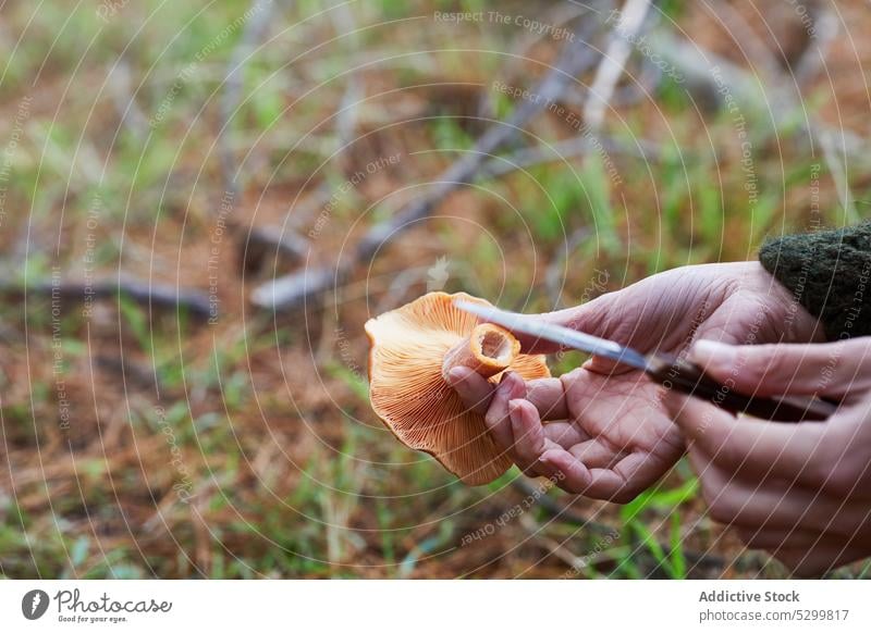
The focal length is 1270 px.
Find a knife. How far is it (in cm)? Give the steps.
Pixel: (660, 368)
Edge pixels: (454, 302), (826, 417)
Apparent size = √((826 − 454)² + (417 − 302)²) = 389 px
Physical size ≈ 17.0 cm
Distance = focal length × physical size ÷ apparent size = 1270 × 17.0 ÷ 389 = 55.5 cm
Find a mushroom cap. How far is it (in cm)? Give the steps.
Pixel: (427, 386)
Edge pixels: (401, 308), (479, 484)
Apparent size = √((479 − 401)² + (484 − 308)²) = 193 px
Physical size ≈ 9.1 cm
Distance = focal length × physical size ÷ apparent size = 1270 × 9.1 ÷ 193 = 59.9 cm
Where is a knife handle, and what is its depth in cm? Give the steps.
Pixel: (730, 397)
Edge pixels: (647, 369), (825, 419)
Apparent size = √((825 − 647)² + (419 − 369)²) = 185 px
Physical size ≈ 8.0 cm
Distance = focal length × physical size ÷ apparent size = 1270 × 8.0 ÷ 185 = 54.9 cm
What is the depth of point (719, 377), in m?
0.53
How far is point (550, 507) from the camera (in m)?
0.74
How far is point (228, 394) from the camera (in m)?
0.81
